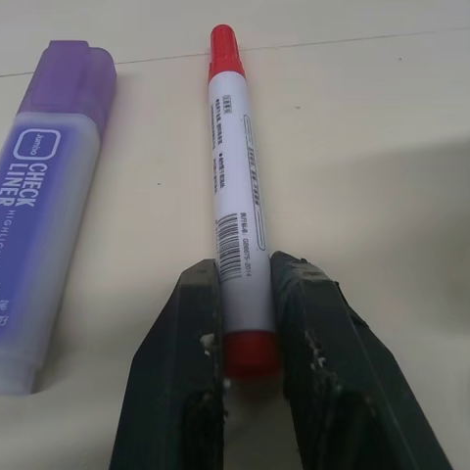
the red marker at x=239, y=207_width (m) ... 0.013
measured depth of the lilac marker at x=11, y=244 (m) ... 0.091
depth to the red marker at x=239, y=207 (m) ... 0.103
